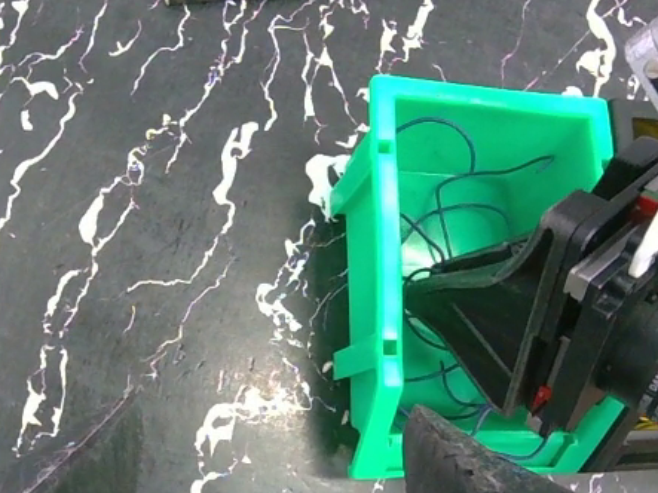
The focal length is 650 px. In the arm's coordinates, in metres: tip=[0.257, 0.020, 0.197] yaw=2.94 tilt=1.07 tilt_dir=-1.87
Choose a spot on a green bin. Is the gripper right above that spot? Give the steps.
Green bin: at (541, 137)
Where the gripper would land: (208, 433)
Gap right in the picture ≈ 0.161 m
Gap up in the picture ≈ 0.148 m
Picture right, in the arm's axes = (cos(yaw), sin(yaw)) = (cos(2.94), sin(2.94)) = (-0.980, 0.200)
Picture up, in the arm's axes = (-sin(yaw), cos(yaw)) = (-0.200, -0.980)
Move = gap right · picture right + gap up · picture up = 0.161 · (-0.980, 0.200) + 0.148 · (-0.200, -0.980) = (-0.187, -0.113) m
Target = tip + move = (0.257, 0.020) + (-0.187, -0.113) = (0.070, -0.093) m
Distance to move = √((-0.187)² + (-0.113)²) = 0.218 m
Lined up (within 0.02 m)? 0.218 ≥ 0.02, so no
